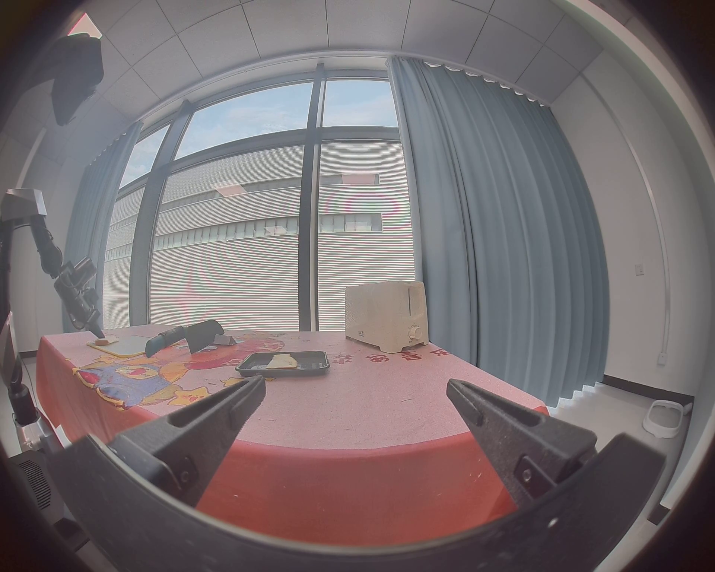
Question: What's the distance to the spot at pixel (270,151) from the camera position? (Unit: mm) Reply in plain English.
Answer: It's roughly 1129 mm from the lens.

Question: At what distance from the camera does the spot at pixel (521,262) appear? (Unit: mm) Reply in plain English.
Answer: 913 mm, roughly.

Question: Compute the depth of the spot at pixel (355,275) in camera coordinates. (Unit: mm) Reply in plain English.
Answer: 1068 mm.

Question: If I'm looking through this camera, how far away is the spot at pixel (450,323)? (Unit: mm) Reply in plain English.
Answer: 832 mm.

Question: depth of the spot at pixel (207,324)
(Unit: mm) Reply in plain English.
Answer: It's 437 mm away.

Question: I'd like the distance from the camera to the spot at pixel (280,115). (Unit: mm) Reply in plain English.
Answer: That's 1149 mm.

